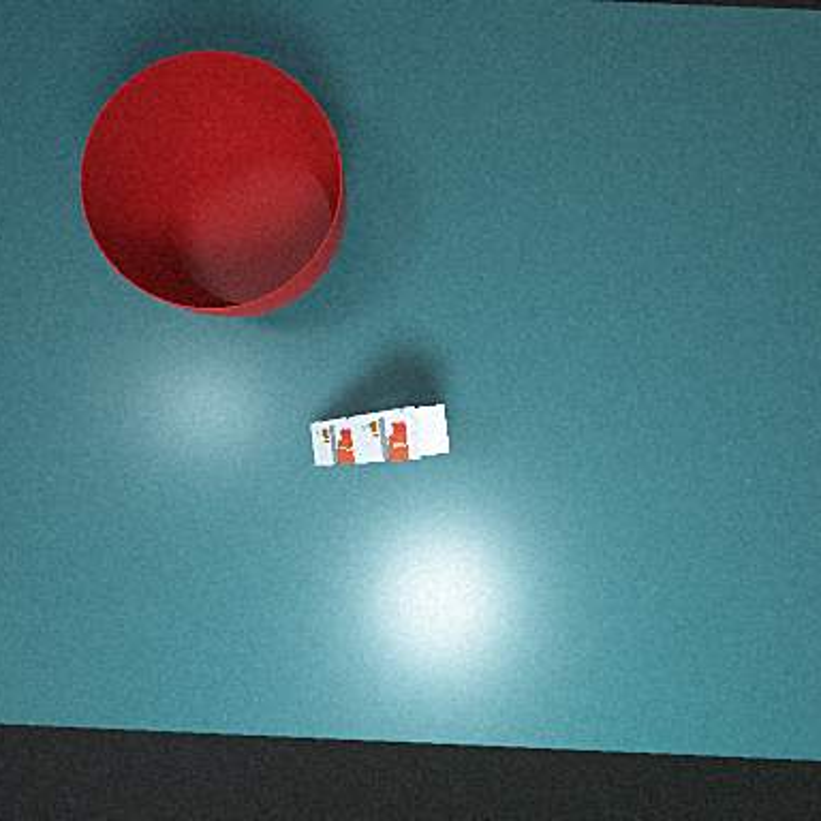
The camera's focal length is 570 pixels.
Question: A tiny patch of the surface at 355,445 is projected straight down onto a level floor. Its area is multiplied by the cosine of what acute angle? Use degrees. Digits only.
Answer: 47

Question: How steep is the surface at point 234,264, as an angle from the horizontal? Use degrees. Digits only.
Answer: 0

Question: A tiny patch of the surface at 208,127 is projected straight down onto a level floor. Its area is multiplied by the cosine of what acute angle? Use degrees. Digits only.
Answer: 69

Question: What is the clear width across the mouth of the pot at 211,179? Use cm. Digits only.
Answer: 20.9

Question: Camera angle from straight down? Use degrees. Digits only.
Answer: 3

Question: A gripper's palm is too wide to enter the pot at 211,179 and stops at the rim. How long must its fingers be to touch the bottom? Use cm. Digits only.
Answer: 10.8

